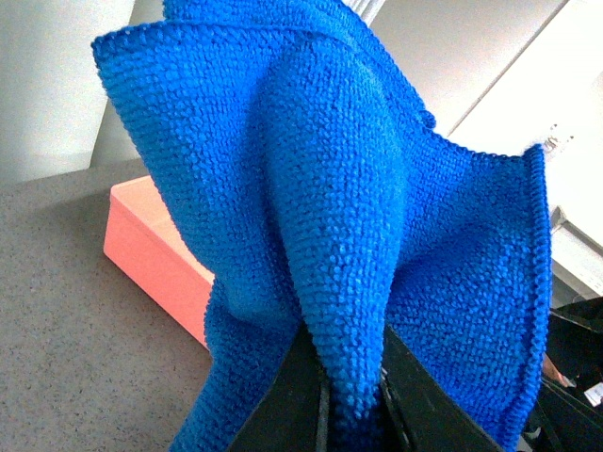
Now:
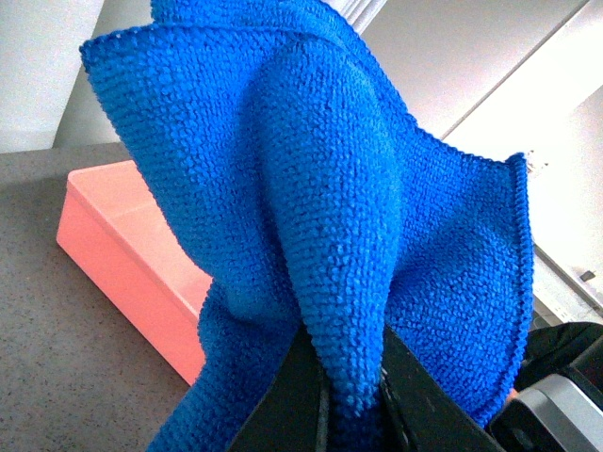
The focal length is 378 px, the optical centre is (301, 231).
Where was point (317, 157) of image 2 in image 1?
moved
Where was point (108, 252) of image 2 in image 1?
[153, 258]
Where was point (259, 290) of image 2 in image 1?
moved
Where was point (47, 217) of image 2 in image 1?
[93, 232]
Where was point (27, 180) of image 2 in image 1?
[72, 199]
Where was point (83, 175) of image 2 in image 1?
[124, 188]
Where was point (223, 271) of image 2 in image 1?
moved
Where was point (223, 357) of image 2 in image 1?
moved
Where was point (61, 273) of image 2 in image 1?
[111, 281]
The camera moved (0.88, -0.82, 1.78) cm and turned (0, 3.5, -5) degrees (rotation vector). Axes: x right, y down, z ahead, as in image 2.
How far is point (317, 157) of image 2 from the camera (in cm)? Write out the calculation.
Same point in image 1: it moved, so can't triangulate
Estimated depth ≈ 8.1 cm
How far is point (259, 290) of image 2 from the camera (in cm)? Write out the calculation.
Same point in image 1: it moved, so can't triangulate
Estimated depth ≈ 9.1 cm
